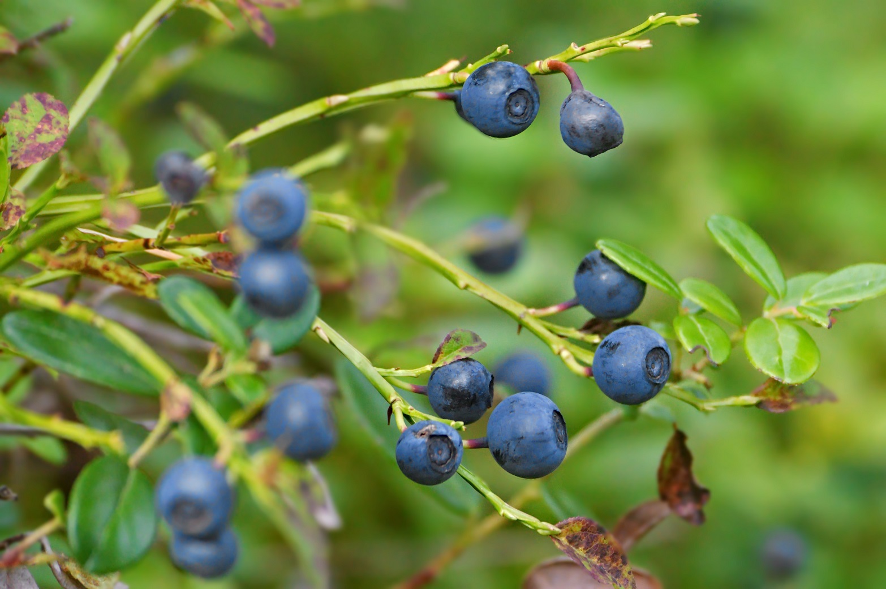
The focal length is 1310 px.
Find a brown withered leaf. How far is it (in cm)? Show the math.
Pixel: (682, 481)
Edges: (674, 426), (693, 524)
Span in pixels = √((693 − 674)² + (524 − 426)²) = 100 px
Actual span ≈ 1.1 cm
Depth = focal length × actual span / span in pixels = 1310 × 1.1 / 100 = 14.4 cm
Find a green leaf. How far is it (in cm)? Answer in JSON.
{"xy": [111, 515], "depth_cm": 10.8}
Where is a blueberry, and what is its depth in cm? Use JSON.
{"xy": [527, 435], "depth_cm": 11.7}
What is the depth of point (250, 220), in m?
0.097
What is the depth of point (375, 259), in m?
0.173
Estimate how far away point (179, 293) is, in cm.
10.0
